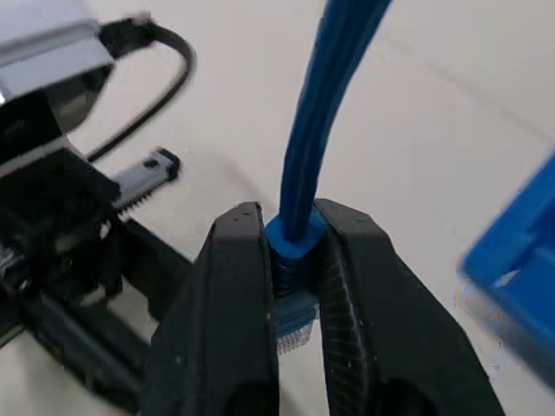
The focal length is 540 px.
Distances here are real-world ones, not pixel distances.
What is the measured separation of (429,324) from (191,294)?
3.0 cm

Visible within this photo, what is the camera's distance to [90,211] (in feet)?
0.558

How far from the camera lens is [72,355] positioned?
158 mm

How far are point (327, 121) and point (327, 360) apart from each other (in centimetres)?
3.5

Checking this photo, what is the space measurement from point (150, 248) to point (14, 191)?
0.159 ft

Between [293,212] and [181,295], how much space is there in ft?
0.071

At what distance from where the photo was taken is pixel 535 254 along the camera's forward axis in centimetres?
18.6

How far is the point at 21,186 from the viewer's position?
163mm

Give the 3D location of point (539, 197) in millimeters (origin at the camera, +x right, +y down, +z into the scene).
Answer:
(86, -4, 185)

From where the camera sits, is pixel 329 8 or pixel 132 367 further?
pixel 132 367

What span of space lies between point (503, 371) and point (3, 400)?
185mm

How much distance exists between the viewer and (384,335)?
6.6 centimetres

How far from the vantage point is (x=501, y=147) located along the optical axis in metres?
0.293

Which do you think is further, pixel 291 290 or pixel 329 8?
pixel 291 290

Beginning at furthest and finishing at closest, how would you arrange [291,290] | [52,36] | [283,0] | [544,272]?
1. [283,0]
2. [544,272]
3. [52,36]
4. [291,290]

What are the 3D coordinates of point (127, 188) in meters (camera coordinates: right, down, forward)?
(-0.054, -0.007, 0.190)

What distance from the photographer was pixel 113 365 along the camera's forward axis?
0.515 feet

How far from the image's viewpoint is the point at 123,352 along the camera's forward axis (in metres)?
0.160

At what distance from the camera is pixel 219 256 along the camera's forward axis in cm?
7.5

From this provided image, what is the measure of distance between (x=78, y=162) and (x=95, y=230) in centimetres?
2.4

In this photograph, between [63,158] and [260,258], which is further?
[63,158]

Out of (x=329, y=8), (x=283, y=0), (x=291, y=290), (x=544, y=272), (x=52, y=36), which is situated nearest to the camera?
(x=329, y=8)

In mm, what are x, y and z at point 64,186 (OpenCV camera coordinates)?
(-68, -7, 168)
